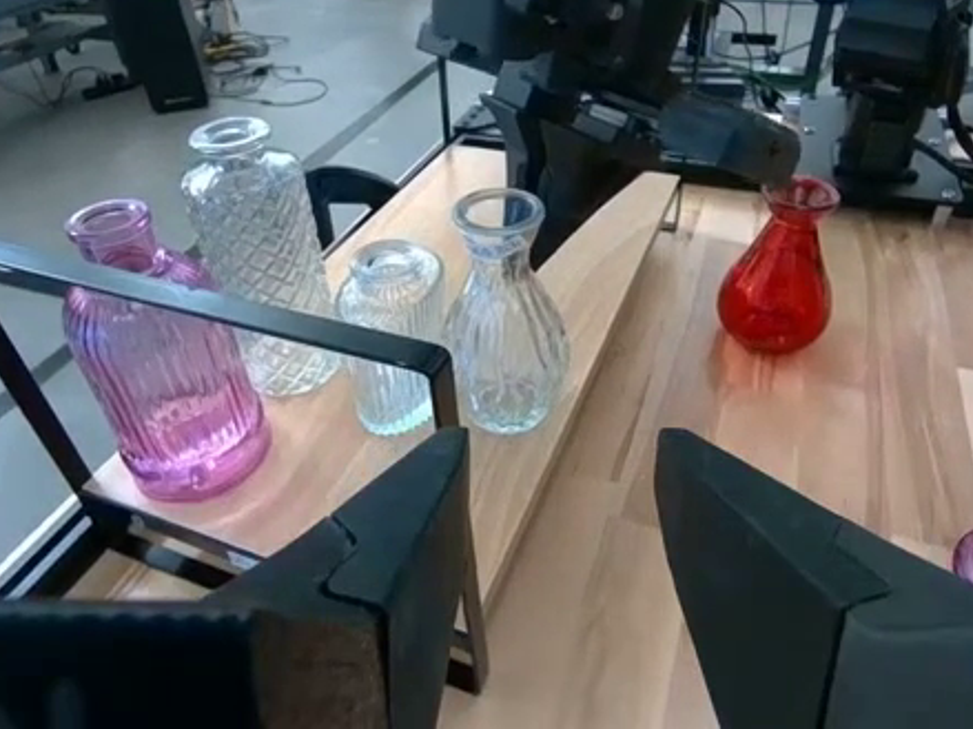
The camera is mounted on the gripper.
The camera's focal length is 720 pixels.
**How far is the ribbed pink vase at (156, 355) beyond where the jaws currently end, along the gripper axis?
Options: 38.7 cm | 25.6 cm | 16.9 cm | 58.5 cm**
16.9 cm

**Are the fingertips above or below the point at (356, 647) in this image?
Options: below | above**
above

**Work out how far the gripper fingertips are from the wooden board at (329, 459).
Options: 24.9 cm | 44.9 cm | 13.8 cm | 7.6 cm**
24.9 cm

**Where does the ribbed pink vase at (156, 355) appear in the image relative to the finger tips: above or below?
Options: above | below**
above

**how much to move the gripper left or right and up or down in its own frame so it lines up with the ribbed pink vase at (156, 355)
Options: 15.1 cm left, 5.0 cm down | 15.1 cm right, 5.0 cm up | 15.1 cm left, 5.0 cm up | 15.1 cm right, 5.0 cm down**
15.1 cm left, 5.0 cm down

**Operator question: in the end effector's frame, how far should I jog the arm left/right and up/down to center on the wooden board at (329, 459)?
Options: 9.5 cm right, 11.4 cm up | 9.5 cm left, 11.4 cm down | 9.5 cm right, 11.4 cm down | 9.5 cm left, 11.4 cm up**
9.5 cm left, 11.4 cm down

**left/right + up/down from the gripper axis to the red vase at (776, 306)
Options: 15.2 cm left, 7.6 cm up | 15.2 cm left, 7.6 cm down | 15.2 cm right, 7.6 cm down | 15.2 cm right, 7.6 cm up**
15.2 cm right, 7.6 cm down

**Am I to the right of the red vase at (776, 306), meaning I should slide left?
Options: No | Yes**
No

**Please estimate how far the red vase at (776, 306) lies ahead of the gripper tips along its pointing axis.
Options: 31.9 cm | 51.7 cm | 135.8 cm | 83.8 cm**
31.9 cm

